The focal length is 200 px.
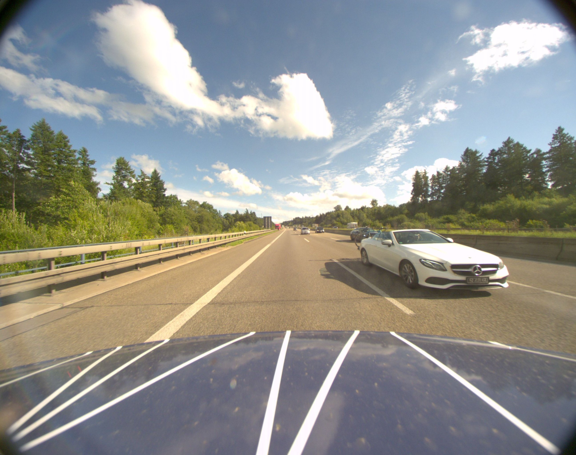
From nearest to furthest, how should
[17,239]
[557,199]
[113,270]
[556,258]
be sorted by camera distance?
[113,270] → [556,258] → [17,239] → [557,199]

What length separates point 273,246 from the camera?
714 inches

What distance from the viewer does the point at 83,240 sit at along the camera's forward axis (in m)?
12.5

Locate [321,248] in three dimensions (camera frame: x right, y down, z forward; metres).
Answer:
(2.50, 1.43, 15.41)

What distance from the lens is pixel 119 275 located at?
718cm

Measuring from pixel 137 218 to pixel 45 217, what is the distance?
3609cm

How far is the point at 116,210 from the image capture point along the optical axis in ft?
84.0

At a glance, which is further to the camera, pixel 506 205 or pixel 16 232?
pixel 506 205

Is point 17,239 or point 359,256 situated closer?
point 359,256

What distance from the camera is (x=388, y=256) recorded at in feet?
19.7

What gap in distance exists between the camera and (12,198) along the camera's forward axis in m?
50.2

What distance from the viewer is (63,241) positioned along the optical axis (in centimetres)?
1480

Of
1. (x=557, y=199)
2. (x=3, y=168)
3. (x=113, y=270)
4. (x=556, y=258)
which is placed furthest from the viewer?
(x=557, y=199)

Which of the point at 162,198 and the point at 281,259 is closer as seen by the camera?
the point at 281,259

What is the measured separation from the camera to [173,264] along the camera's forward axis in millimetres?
9304

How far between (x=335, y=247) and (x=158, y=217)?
5265cm

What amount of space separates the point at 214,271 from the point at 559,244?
44.2ft

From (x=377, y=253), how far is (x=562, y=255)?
25.1 ft

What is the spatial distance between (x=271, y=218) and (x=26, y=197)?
205 ft

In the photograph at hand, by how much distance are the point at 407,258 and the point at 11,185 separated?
7162 centimetres

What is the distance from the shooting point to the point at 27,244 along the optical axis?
13.6 metres

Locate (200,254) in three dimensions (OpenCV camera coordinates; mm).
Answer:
(-5480, 1550, 12533)

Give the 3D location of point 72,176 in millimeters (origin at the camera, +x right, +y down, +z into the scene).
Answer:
(-50337, -12244, 46933)
